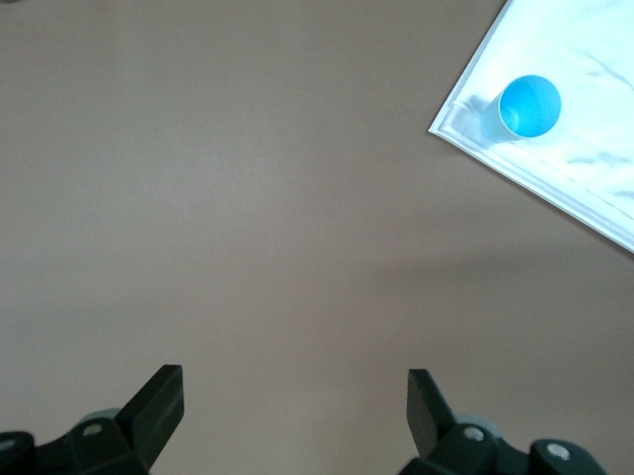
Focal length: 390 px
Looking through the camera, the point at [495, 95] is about 22 inches away.
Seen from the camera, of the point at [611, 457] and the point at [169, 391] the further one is the point at [611, 457].
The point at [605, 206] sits 22 inches from the camera.
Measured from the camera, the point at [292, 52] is 22 inches away.
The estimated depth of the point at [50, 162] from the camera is 23 inches.
